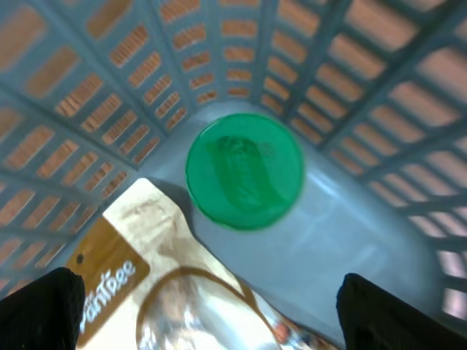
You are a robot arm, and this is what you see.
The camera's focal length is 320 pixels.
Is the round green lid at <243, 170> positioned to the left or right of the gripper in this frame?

The round green lid at <243, 170>? right.

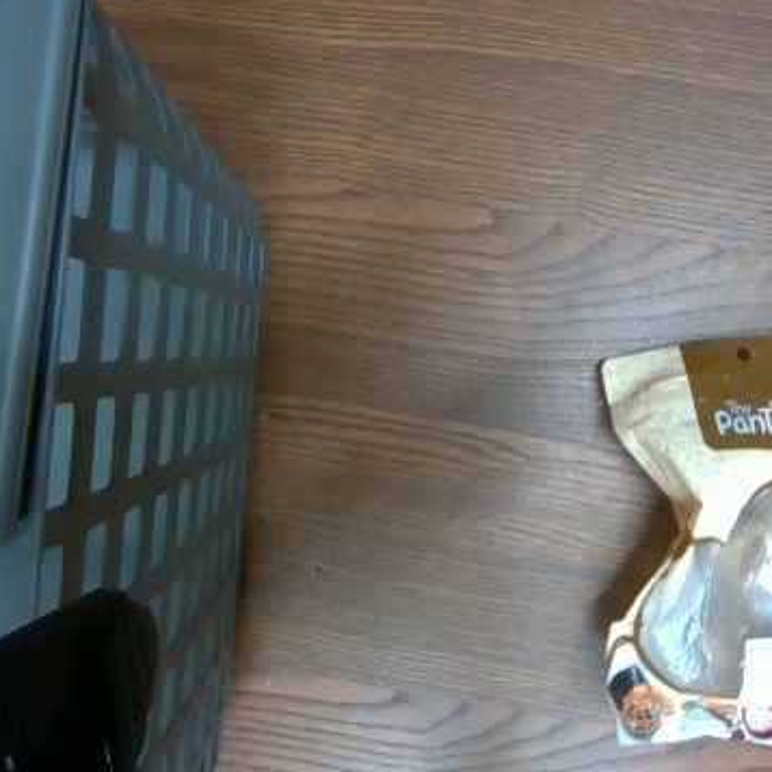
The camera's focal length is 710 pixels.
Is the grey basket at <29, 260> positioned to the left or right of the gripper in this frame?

The grey basket at <29, 260>? left.

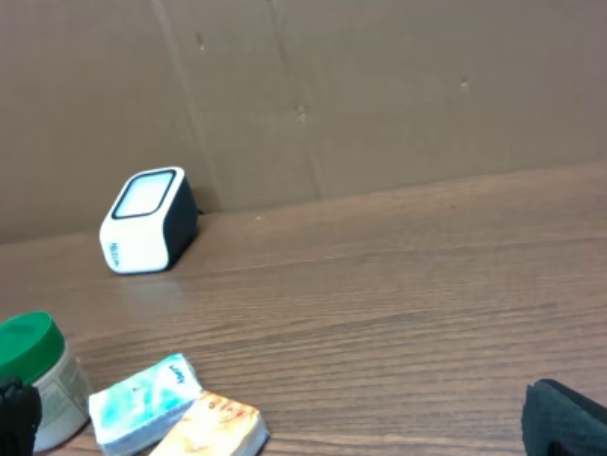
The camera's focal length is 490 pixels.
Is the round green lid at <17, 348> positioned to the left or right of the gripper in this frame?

The round green lid at <17, 348>? left.

